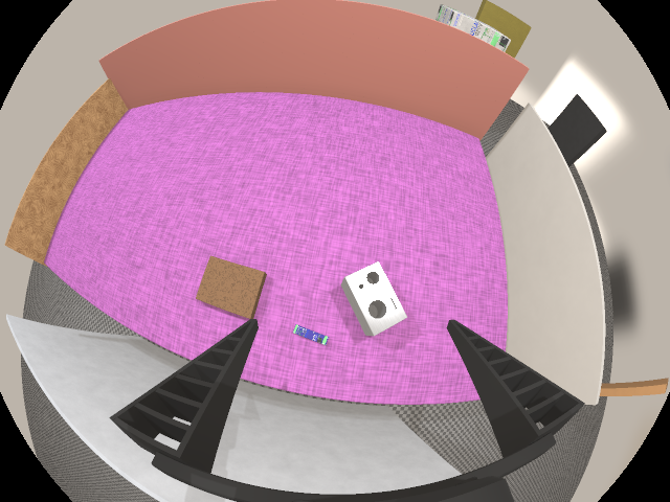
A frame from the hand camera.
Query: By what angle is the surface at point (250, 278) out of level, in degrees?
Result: ~0 deg
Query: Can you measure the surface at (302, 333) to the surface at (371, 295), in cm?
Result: ~15.8 centimeters
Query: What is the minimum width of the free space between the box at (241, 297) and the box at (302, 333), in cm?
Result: ~8.8 centimeters
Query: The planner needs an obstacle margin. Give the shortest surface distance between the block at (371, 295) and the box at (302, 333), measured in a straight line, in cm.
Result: ~6.9 centimeters
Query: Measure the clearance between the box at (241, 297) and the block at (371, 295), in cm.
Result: ~16.0 centimeters
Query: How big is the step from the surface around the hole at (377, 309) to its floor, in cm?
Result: ~6.5 centimeters
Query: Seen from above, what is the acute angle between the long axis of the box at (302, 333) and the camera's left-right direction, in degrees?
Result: ~20 deg
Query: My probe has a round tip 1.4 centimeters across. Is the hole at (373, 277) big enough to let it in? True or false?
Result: true
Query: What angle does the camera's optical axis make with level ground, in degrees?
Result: ~70 deg
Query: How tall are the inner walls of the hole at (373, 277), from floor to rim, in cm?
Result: ~4.9 centimeters
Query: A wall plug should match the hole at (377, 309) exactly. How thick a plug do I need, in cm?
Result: ~3.4 centimeters
